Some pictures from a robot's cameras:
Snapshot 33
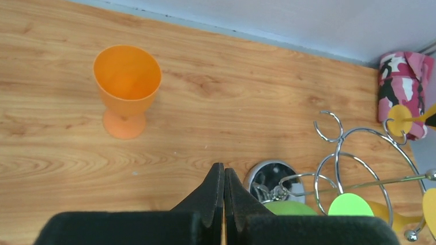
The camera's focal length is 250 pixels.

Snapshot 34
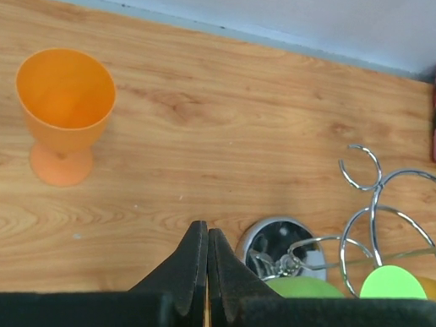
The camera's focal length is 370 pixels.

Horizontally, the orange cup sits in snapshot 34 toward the left.
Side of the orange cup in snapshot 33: left.
